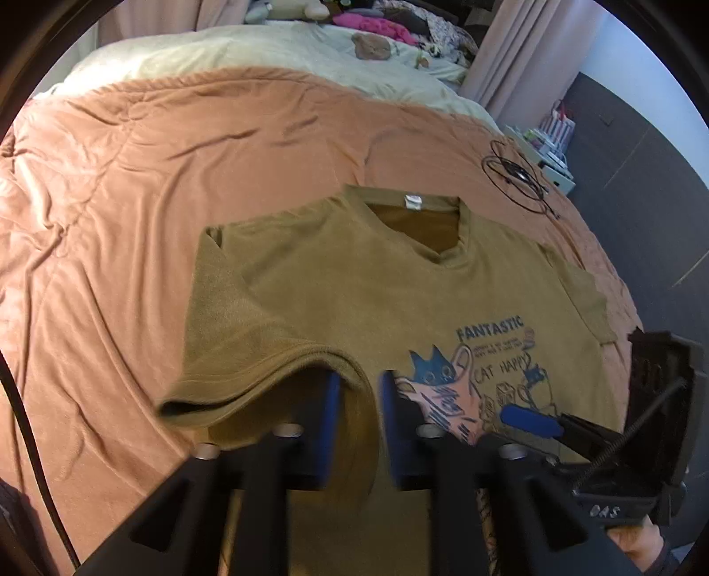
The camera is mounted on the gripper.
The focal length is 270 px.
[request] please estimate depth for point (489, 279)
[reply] 31.7 cm.
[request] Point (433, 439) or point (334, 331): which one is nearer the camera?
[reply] Point (433, 439).
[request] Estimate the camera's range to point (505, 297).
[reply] 31.0 cm.
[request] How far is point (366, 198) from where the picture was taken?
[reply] 32.4 cm.
